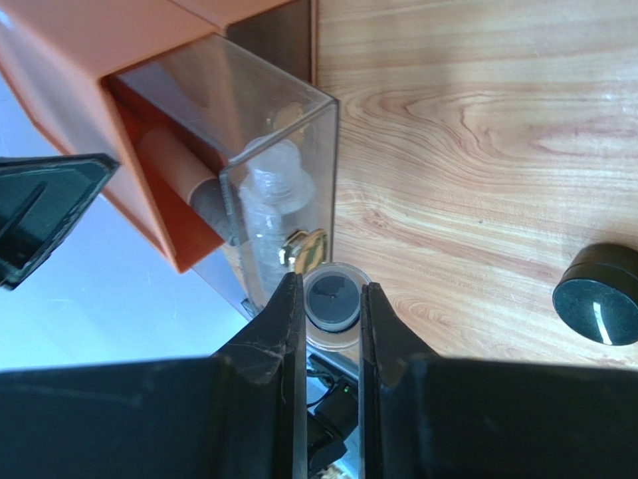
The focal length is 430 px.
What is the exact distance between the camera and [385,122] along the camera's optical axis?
0.955 ft

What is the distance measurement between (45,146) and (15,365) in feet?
1.06

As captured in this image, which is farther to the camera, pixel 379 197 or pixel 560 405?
pixel 379 197

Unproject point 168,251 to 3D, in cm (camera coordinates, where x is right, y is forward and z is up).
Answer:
(-10.5, 30.5, -0.9)

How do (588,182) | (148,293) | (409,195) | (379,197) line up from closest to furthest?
(588,182) < (409,195) < (379,197) < (148,293)

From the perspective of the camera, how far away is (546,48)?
19.0 cm

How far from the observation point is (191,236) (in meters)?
0.33

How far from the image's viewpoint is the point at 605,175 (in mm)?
203

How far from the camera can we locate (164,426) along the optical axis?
32 mm

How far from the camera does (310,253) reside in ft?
0.79

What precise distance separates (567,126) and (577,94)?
1.7 cm

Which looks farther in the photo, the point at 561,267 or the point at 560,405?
the point at 561,267

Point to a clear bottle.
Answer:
(278, 184)

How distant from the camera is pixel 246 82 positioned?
21.2 centimetres

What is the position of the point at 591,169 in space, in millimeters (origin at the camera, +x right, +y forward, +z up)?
(136, 206, 35)

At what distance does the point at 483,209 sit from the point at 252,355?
23.4cm

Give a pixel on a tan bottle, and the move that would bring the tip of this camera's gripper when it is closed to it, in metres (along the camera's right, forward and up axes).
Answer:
[174, 165], offset (-0.117, 0.183, 0.073)

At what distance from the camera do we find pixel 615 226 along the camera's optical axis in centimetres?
21.4

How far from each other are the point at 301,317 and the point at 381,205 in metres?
0.25
